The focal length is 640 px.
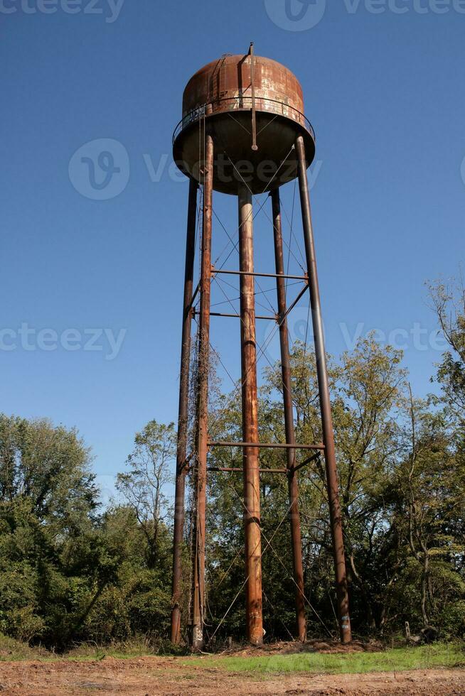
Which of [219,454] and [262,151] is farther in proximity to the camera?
[219,454]

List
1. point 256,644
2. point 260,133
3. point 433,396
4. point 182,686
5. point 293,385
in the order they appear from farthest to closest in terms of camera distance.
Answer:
point 293,385 > point 433,396 > point 260,133 > point 256,644 > point 182,686

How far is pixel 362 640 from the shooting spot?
1596 cm

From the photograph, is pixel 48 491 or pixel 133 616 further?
pixel 48 491

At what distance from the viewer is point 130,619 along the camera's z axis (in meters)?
24.8

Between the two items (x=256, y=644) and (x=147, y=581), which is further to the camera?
(x=147, y=581)

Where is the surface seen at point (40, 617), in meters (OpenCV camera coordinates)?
(-6.94, 9.74, 23.20)

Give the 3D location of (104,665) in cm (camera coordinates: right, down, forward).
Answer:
(-223, 553, 1120)

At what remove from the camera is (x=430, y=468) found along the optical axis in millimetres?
18422

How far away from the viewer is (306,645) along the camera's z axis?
12.7 m

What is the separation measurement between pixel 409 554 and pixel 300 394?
619 centimetres

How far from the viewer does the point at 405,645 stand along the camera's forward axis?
1404 cm

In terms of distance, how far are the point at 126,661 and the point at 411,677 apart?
5.28m

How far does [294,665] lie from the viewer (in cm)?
1041

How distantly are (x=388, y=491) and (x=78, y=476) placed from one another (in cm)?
1709

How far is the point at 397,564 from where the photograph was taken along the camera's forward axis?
19.3 metres

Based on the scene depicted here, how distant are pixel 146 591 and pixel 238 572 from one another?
4.26 m

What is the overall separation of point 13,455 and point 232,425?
507 inches

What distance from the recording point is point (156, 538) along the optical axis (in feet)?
95.8

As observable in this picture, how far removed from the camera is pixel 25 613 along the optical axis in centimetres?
2294

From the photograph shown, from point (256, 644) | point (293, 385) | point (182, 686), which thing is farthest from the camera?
point (293, 385)

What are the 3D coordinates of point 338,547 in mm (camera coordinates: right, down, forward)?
(2178, 4114, 13266)

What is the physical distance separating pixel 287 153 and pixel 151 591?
17340 mm
